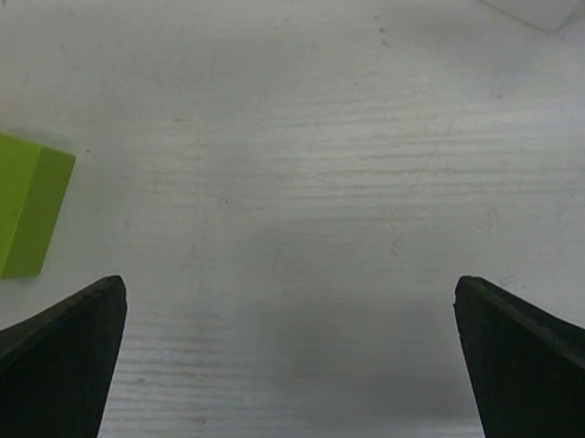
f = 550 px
(1) How far does the green block near column 10, row 206 lie from the point of view of this shot (centimeters)? Roughly is fine.
Solution: About 19 centimetres.
(2) What is the depth value of pixel column 431, row 402 (centimeters)? Roughly is fine.
Solution: About 19 centimetres.
(3) How far does pixel column 557, row 400 lie from the point of view of this shot (centimeters)? Roughly is fine.
Solution: About 9 centimetres.
